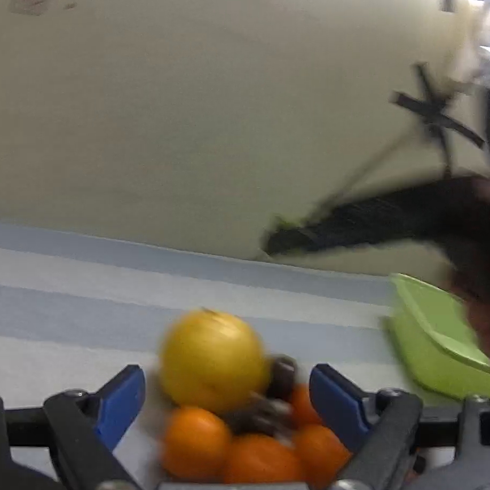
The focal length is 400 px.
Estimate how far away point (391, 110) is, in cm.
43.6
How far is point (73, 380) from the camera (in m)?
0.218
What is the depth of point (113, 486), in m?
0.060
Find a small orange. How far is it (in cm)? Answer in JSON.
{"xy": [195, 447], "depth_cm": 17.2}
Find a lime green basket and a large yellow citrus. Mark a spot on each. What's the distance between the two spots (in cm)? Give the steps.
Lime green basket: pixel (435, 341), depth ≈ 31.3 cm
Large yellow citrus: pixel (213, 357), depth ≈ 20.7 cm
Gap across the image ≈ 18.8 cm
Depth gap = 31.3 - 20.7 = 10.6 cm
Straight-line distance = √(gap across the image² + depth gap²) = √(18.8² + 10.6²) = 21.6 cm
